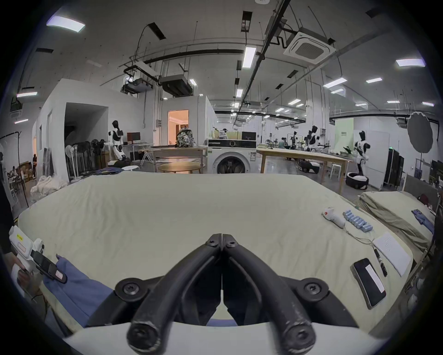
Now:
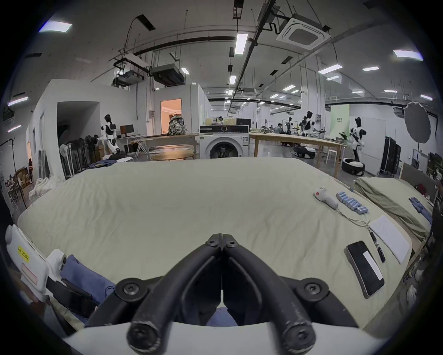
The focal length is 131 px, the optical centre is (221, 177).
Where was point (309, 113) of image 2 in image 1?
[314, 127]
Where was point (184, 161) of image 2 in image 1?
[191, 174]
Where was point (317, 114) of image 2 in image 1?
[321, 128]
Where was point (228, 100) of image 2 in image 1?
[234, 113]
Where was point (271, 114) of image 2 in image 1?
[276, 127]
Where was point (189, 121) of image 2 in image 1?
[196, 132]
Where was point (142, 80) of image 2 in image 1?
[150, 89]
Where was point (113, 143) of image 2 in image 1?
[120, 150]
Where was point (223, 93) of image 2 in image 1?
[229, 106]
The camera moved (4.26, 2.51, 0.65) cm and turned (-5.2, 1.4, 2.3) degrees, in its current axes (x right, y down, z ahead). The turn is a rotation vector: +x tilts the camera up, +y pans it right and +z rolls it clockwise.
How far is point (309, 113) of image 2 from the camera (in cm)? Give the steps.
Match in image 1: (314, 127)
Lens distortion: too large to triangulate
Estimated depth ≈ 330.3 cm
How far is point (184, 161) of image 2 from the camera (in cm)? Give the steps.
Match in image 1: (191, 174)
Lens distortion: small
Without the rotation = (191, 174) rotated by (5.2, -1.4, -2.3) degrees = (187, 163)
Parallax in x = 187 − 184 = 3 px, too small to triangulate
Estimated depth ≈ 97.1 cm
